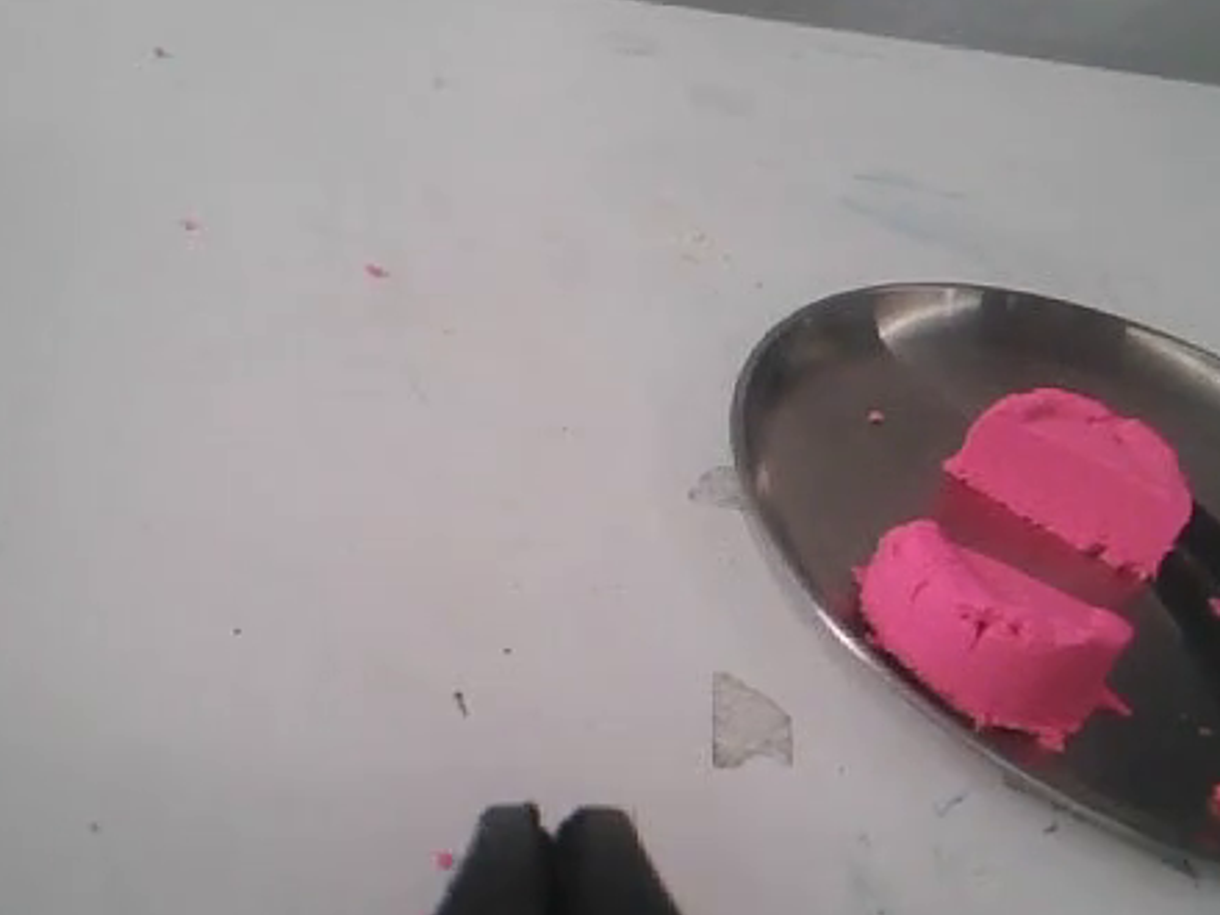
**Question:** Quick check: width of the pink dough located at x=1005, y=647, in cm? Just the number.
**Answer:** 3.9

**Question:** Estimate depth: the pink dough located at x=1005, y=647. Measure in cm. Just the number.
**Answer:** 34.3

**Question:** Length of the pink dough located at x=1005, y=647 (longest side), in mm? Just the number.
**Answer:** 79

